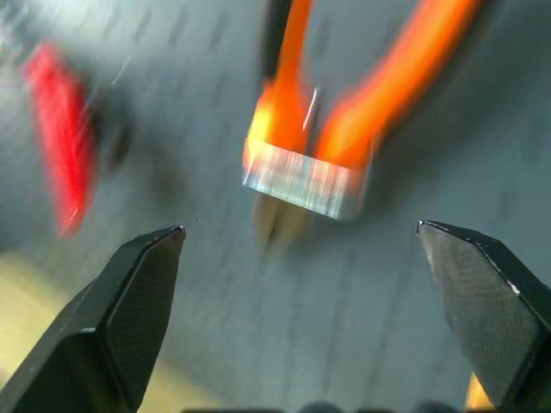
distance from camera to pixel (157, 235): 91 mm
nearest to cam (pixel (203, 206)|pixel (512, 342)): Pixel (512, 342)
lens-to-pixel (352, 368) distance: 195 mm
